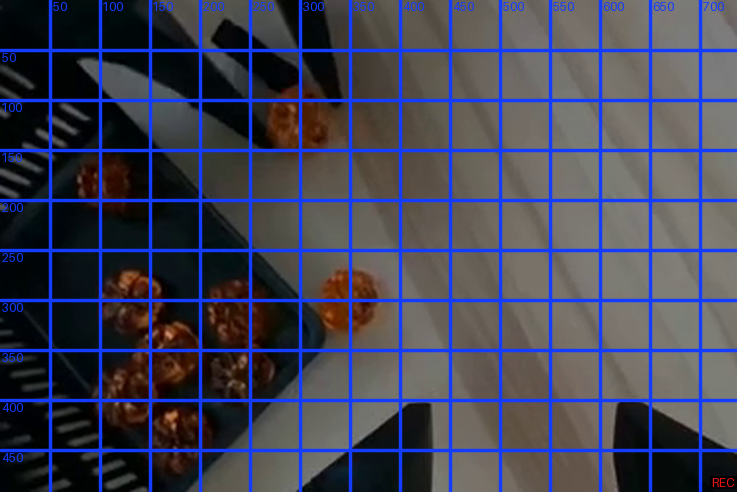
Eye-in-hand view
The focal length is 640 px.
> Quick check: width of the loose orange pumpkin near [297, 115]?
2.3 cm wide.
